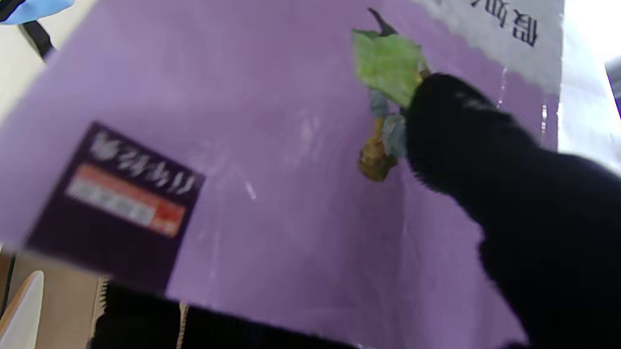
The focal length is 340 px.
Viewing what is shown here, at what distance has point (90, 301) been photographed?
1.421ft

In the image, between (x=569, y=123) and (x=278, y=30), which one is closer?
(x=278, y=30)

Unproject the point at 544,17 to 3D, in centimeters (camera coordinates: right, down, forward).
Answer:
(10.1, -6.7, 13.9)

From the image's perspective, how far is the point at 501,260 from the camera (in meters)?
0.063

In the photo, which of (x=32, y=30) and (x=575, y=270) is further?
(x=32, y=30)

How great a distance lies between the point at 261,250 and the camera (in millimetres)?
82

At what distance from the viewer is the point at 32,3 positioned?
0.267 metres

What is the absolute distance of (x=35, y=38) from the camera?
32.2 cm

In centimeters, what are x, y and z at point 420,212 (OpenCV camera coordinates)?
(3.3, 1.1, 10.0)

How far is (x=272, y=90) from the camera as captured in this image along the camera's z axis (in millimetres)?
90

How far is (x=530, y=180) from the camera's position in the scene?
2.33 inches

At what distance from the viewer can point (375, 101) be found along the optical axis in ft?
0.332

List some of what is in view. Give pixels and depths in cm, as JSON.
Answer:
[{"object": "book", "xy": [275, 139], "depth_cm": 8.8}]

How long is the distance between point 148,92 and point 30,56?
1.170ft

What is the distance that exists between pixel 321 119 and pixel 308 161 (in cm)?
1.3

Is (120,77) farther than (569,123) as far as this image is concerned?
No

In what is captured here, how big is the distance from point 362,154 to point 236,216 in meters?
0.040

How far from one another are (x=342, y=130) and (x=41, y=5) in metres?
0.331
